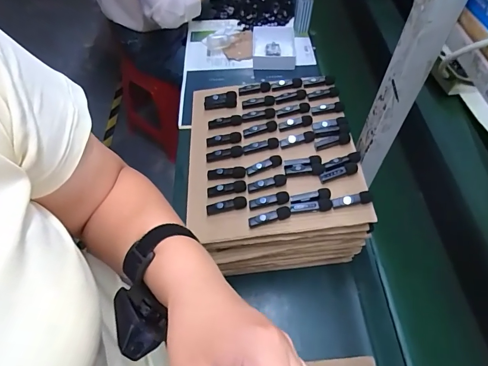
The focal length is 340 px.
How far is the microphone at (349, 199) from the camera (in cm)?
54.1
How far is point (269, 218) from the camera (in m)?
0.526
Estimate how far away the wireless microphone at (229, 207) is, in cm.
55.2
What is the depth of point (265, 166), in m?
0.586
